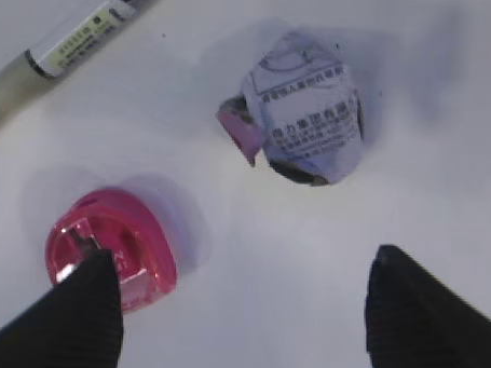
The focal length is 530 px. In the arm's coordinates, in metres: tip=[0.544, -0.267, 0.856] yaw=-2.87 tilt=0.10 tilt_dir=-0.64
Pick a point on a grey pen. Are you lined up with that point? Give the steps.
Grey pen: pixel (62, 54)
Spot straight below the gripper: (248, 166)
Offset right in the picture ≈ -0.057 m
Offset up in the picture ≈ 0.038 m
Picture right, in the arm's axes = (cos(yaw), sin(yaw)) = (cos(-2.87), sin(-2.87)) = (-0.963, -0.268)
Picture up, in the arm's axes = (-sin(yaw), cos(yaw)) = (0.268, -0.963)
Move = offset right · picture right + offset up · picture up = -0.057 · (-0.963, -0.268) + 0.038 · (0.268, -0.963) = (0.065, -0.021) m
New position = tip + move = (0.544, -0.267) + (0.065, -0.021) = (0.609, -0.288) m
Length of the move = √(0.065² + (-0.021)²) = 0.068 m
Lined up (within 0.02 m)? 0.068 ≥ 0.02, so no
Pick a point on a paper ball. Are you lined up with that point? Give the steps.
Paper ball: pixel (307, 124)
Spot straight below the gripper: (248, 166)
Offset right in the picture ≈ 0.017 m
Offset up in the picture ≈ 0.020 m
Picture right, in the arm's axes = (cos(yaw), sin(yaw)) = (cos(-2.87), sin(-2.87)) = (-0.963, -0.268)
Picture up, in the arm's axes = (-sin(yaw), cos(yaw)) = (0.268, -0.963)
Move = offset right · picture right + offset up · picture up = 0.017 · (-0.963, -0.268) + 0.020 · (0.268, -0.963) = (-0.011, -0.024) m
New position = tip + move = (0.544, -0.267) + (-0.011, -0.024) = (0.533, -0.291) m
Length of the move = √((-0.011)² + (-0.024)²) = 0.026 m
Lined up (within 0.02 m)? 0.026 ≥ 0.02, so no
